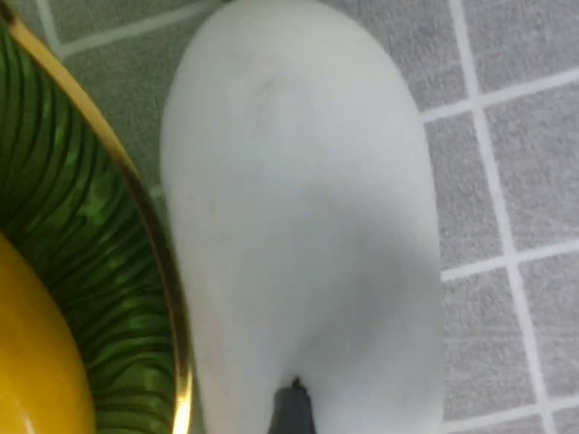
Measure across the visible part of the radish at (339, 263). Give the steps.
True span ≈ 5.5 cm
Edges: (180, 272), (439, 258)
Span in pixels = √((439 - 180)² + (272 - 258)²) = 259 px
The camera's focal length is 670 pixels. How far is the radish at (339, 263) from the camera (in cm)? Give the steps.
Distance = focal length · true span / span in pixels = 670 · 5.5 / 259 = 14.2 cm
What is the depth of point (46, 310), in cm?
15.8
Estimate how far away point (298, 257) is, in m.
0.133
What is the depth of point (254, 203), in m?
0.133
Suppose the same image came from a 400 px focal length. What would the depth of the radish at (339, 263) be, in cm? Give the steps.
Distance = focal length · true span / span in pixels = 400 · 5.5 / 259 = 8.5 cm
